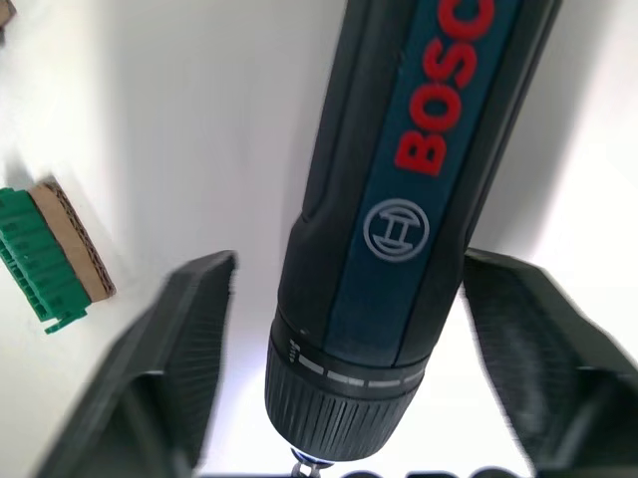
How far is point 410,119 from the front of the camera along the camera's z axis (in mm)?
69

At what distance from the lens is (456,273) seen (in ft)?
0.27

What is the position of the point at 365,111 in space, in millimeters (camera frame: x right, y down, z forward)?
(8, -23, 71)

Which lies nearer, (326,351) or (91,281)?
(326,351)

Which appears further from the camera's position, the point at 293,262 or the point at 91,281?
the point at 91,281

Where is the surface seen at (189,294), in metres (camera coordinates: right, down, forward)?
(-0.027, 0.012, 0.081)

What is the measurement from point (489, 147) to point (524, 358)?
4.0 cm

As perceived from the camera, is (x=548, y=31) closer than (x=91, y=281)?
Yes

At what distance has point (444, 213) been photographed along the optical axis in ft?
0.25

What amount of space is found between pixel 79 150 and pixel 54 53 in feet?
0.11

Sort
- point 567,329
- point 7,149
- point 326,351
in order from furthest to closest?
1. point 7,149
2. point 326,351
3. point 567,329

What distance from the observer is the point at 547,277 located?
0.08 metres

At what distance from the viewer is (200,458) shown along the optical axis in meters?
0.08

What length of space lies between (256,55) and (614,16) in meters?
0.09

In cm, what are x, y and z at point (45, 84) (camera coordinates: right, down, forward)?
(-9.6, -5.3, 13.5)

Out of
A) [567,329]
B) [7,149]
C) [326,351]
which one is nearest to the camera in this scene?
[567,329]

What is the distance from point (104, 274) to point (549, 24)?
6.62 inches

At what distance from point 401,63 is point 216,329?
7.1cm

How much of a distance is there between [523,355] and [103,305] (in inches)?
6.35

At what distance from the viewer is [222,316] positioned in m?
0.10

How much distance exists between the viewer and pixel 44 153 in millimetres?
147

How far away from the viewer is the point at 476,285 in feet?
0.30

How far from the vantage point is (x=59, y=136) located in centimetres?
14.2
